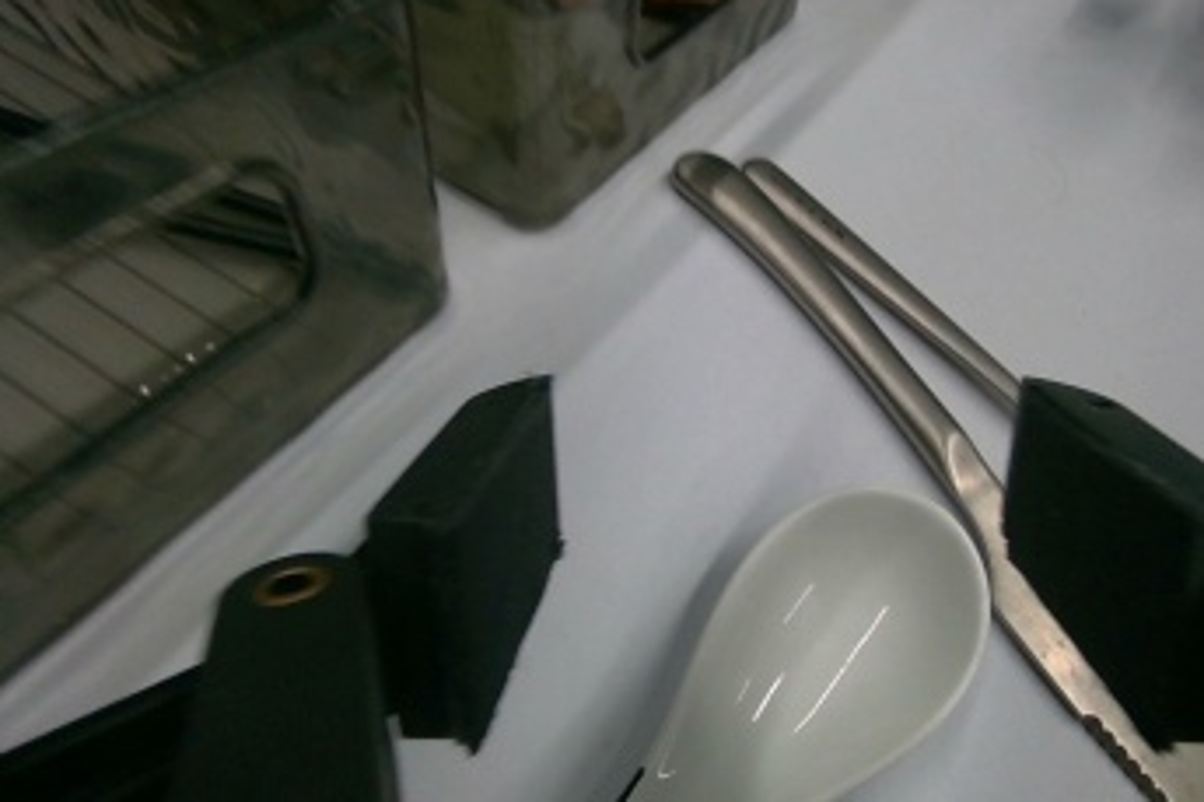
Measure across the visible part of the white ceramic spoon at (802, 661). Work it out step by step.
Physical size ≈ 4.1 cm
Edge pixels: (710, 619), (936, 723)
Size in the image = √((936 - 710)² + (723 - 619)²) = 249 px
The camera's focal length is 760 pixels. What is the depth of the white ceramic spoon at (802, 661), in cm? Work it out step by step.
Depth = focal length × physical size / size in the image = 760 × 4.1 / 249 = 12.5 cm
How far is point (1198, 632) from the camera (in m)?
0.069
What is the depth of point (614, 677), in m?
0.135
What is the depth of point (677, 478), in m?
0.160
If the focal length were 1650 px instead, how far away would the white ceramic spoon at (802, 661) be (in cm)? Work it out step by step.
Depth = focal length × physical size / size in the image = 1650 × 4.1 / 249 = 27.2 cm
